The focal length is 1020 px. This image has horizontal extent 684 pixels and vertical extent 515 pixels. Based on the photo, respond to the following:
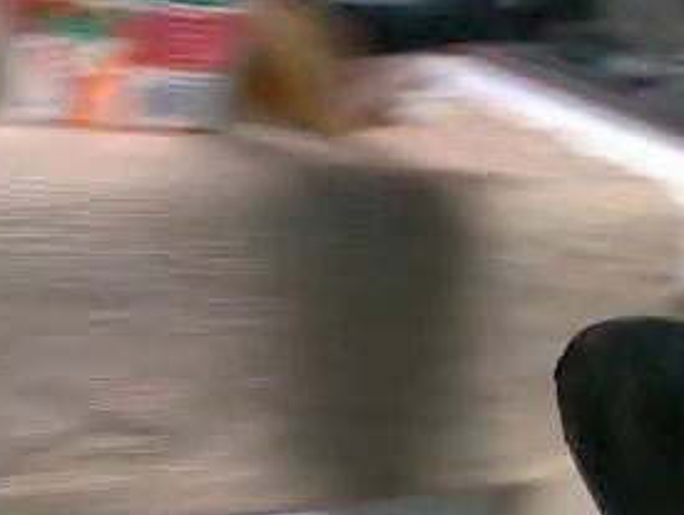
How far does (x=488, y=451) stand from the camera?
344 millimetres

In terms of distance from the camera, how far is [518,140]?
1.222 ft

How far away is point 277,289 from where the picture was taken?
0.940 ft

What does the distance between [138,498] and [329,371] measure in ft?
0.221

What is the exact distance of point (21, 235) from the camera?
0.244 meters

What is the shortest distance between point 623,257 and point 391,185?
0.308 ft

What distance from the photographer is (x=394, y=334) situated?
0.312m

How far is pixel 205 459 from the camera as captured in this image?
0.291 m

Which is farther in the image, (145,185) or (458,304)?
(458,304)

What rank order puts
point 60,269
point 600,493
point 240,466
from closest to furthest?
point 600,493
point 60,269
point 240,466

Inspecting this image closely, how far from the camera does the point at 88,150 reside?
26.9 cm

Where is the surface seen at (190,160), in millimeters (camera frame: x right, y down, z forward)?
(-42, -27, 279)

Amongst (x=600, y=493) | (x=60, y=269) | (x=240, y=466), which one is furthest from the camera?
(x=240, y=466)

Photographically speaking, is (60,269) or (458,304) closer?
(60,269)

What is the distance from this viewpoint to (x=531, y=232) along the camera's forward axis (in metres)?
0.328

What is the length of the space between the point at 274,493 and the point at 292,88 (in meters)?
0.126

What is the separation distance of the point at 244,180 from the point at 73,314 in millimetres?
60

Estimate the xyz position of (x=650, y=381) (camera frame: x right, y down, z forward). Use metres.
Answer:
(0.027, 0.011, 0.093)

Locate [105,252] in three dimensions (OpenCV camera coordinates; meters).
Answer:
(-0.061, -0.001, 0.257)

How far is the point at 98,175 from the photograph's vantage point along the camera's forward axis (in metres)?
0.257

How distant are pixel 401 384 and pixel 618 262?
0.087 m

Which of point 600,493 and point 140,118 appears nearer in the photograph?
point 600,493

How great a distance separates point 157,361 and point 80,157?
0.060 m
